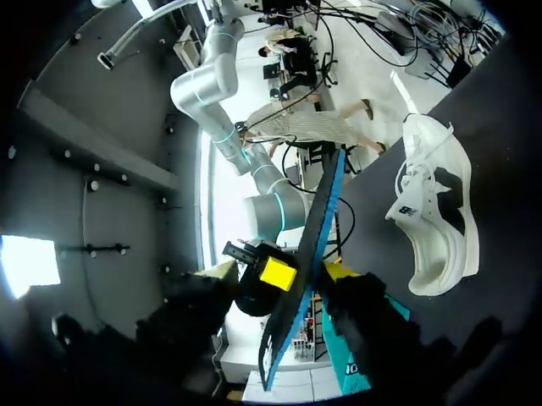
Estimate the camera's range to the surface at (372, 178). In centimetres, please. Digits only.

50.5

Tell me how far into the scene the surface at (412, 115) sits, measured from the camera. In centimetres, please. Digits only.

21.2

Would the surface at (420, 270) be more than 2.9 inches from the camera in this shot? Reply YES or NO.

YES

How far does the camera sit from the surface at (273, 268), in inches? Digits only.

6.0

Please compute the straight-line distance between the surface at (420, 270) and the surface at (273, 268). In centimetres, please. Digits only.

21.6

